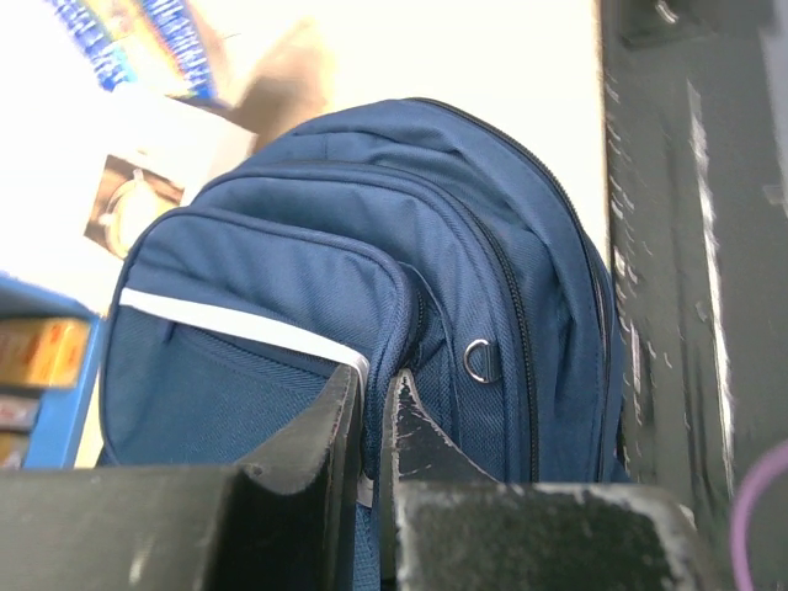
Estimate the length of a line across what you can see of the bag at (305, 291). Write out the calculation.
Actual span ≈ 23.8 cm
Edge pixels: (117, 291), (611, 291)
Span in the image = 611 − 117 = 494 px
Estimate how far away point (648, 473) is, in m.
0.31
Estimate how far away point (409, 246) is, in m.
0.17
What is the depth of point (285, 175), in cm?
21.5
